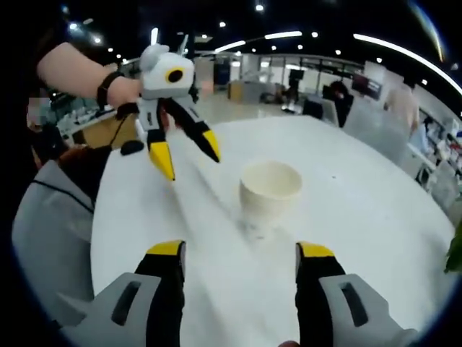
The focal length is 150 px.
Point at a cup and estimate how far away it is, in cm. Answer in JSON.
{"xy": [270, 187], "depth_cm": 16.6}
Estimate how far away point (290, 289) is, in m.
0.16
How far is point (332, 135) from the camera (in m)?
0.68
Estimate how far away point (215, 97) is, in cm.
503.7
